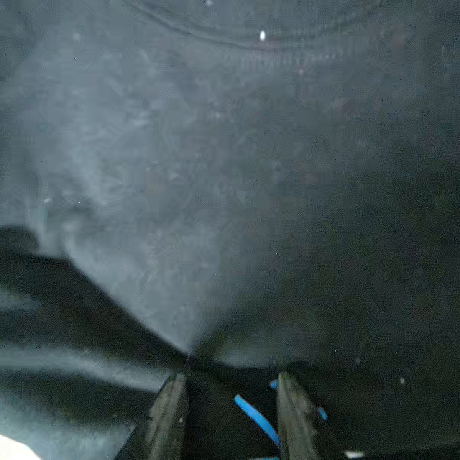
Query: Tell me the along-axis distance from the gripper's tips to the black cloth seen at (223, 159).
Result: approx. 4.2 centimeters
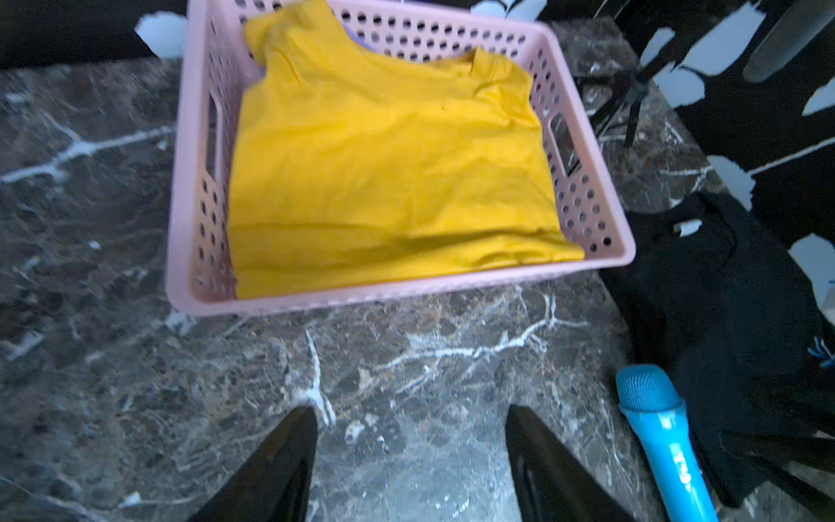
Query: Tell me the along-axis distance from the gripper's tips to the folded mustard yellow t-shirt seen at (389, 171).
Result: approx. 19.4 centimeters
